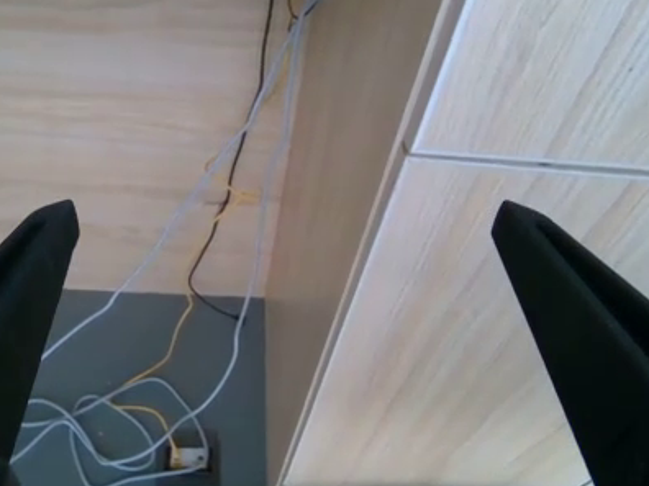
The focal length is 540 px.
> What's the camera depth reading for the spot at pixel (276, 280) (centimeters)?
102.2 cm.
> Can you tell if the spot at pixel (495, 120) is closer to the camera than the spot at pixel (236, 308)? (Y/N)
Y.
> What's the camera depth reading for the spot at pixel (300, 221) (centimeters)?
77.4 cm.
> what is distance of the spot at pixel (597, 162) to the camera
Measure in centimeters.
38.0 cm.
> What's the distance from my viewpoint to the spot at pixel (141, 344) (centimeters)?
114.4 cm.
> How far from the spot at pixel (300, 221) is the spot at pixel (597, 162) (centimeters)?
44.6 cm.
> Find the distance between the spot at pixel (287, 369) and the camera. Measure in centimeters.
82.1 cm.
